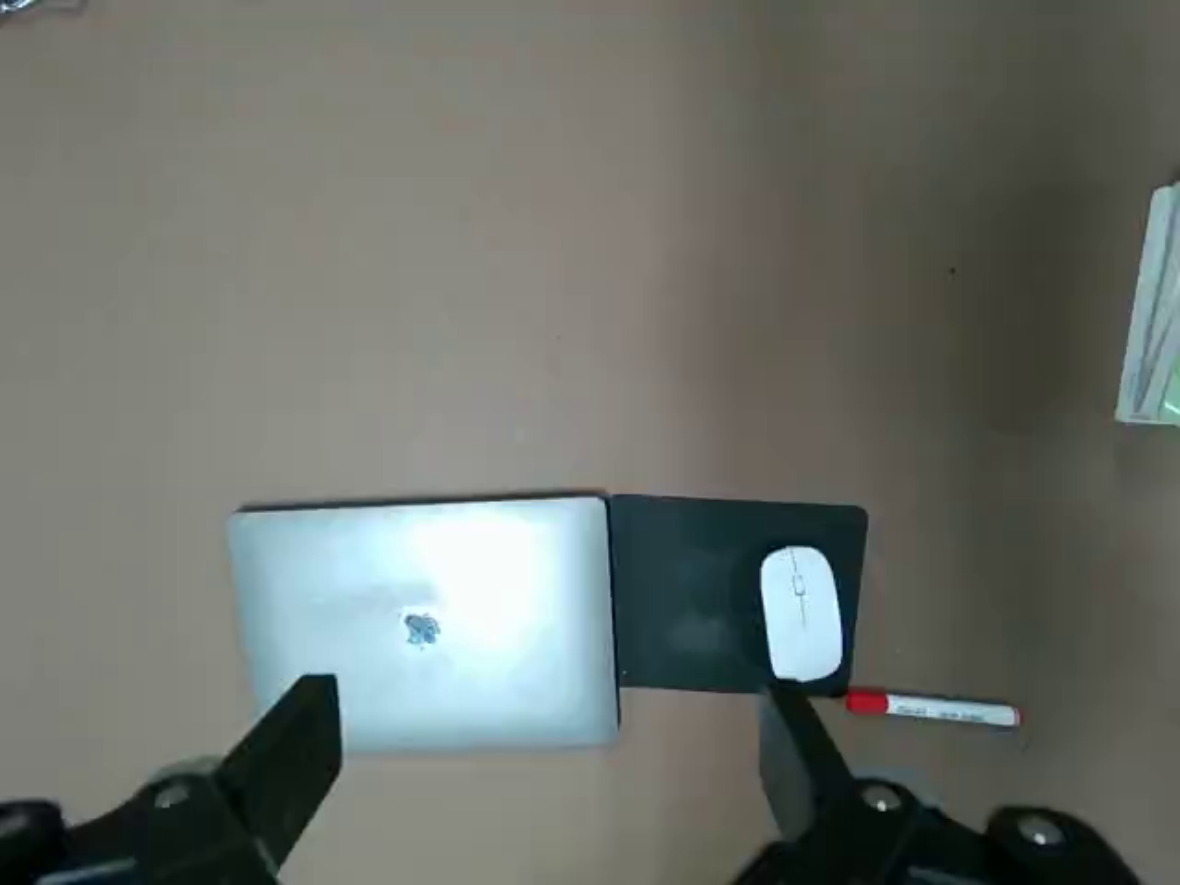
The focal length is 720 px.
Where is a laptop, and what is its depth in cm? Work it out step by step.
Position in the image: (456, 618)
Edges: (242, 635), (610, 620)
Span in pixels = sqrt((610 - 242)**2 + (635 - 620)**2) = 368 px
Actual span ~ 30.5 cm
Distance = focal length * actual span / span in pixels = 720 * 30.5 / 368 = 59.7 cm
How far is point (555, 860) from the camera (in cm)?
62.1
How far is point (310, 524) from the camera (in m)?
0.568
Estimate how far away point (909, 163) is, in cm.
52.4
